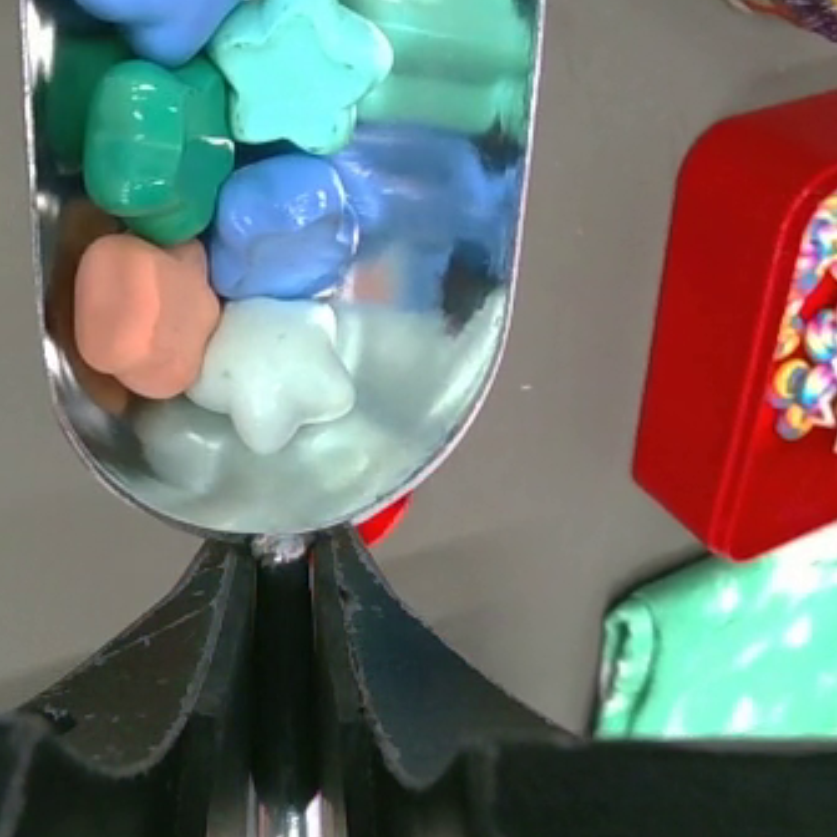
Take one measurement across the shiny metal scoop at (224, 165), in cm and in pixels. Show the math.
Real size ≈ 6.1 cm
Edges: (33, 165), (526, 165)
Apparent size = 526 - 33 = 493 px
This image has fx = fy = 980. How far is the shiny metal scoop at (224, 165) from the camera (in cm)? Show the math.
Distance from the camera = focal length × real size / apparent size = 980 × 6.1 / 493 = 12.1 cm
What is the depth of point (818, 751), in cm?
3.4
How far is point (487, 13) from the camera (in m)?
0.119
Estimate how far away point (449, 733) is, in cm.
7.2
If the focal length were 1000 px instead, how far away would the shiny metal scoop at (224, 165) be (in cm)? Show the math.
Distance from the camera = focal length × real size / apparent size = 1000 × 6.1 / 493 = 12.4 cm
